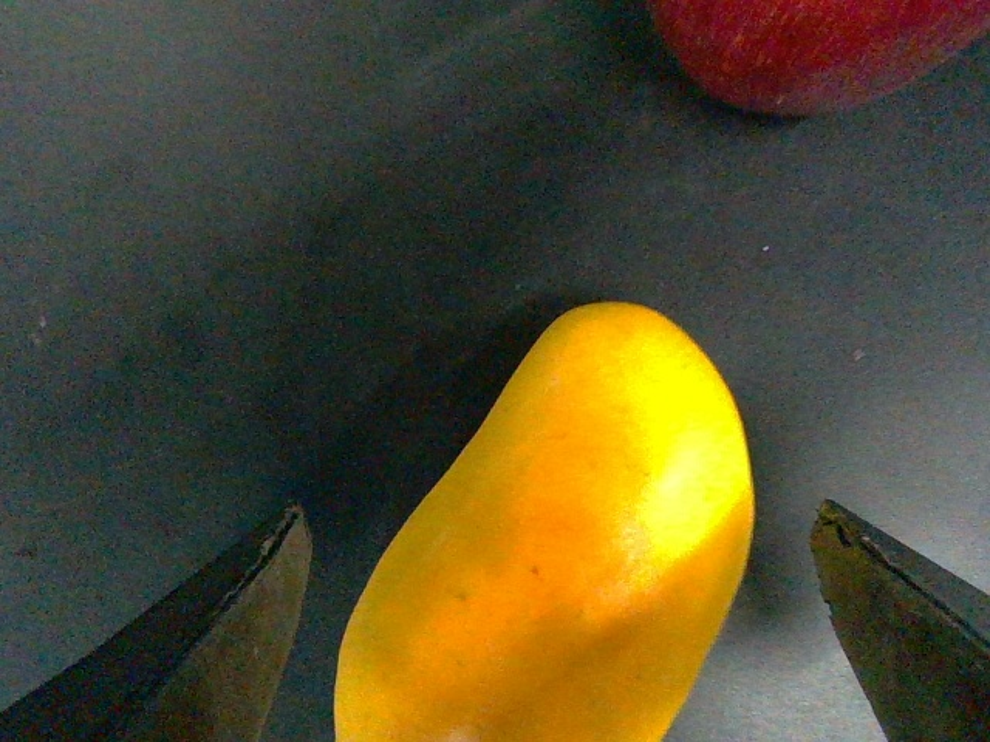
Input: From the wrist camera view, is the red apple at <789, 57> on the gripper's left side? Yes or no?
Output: No
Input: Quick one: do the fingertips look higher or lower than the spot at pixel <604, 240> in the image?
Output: In the image, the fingertips appear lower than the spot at pixel <604, 240>.
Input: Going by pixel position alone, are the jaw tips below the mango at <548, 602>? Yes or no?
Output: No.
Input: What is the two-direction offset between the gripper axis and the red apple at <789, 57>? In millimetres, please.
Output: The in-plane displacement from the gripper axis to the red apple at <789, 57> amounts to 42 mm to the right and 65 mm up.
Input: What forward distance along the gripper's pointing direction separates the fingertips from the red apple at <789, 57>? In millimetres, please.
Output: Moving straight along its axis, the tool tip reaches the level of the red apple at <789, 57> after 42 mm.
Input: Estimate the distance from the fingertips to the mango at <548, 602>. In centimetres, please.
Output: The mango at <548, 602> sits 1.3 cm from the gripper's fingertips.
